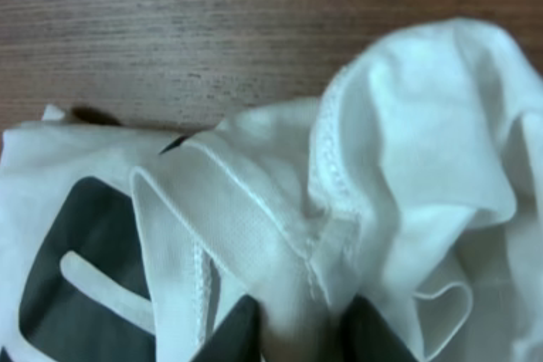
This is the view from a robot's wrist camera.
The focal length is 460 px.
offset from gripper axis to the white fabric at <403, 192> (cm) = 1.9 right, then 2.4 up
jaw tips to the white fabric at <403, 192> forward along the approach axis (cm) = 1.0
